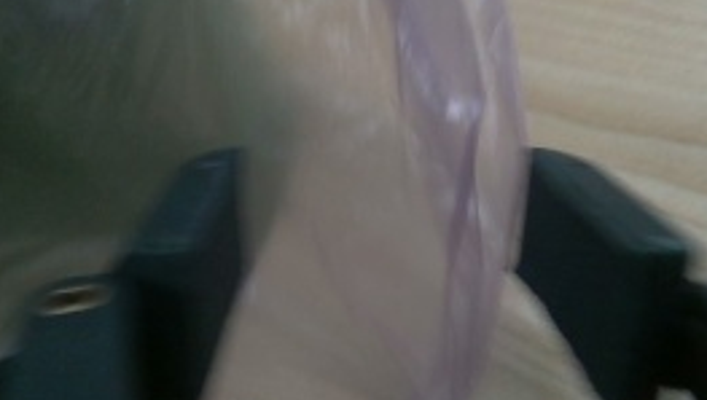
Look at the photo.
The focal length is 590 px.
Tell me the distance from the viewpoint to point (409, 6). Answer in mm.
about 186 mm
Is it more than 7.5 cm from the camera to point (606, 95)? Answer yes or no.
yes
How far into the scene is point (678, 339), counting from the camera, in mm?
about 73 mm
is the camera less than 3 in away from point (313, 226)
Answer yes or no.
no
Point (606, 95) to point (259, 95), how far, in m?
about 0.101 m
